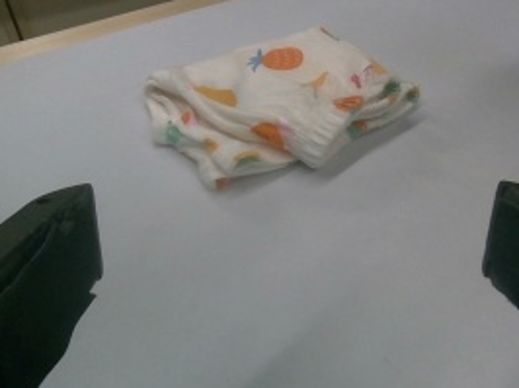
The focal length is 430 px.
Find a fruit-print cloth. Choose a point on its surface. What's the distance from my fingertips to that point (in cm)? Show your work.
Where the fingertips would meet: pixel (286, 201), depth ≈ 11.4 cm
Fruit-print cloth: pixel (260, 110), depth ≈ 25.2 cm
Ahead = object depth − fingertip depth = 25.2 − 11.4 = 13.8 cm
Right of the fingertips ≈ -0.4 cm
Down from the fingertips ≈ -4.5 cm
Straight-line distance = √(ahead² + right² + down²) = √(13.8² + (-0.4)² + (-4.5)²) = 14.5 cm
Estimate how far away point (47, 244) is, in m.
0.07
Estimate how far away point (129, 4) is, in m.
1.56
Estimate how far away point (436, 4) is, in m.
0.44
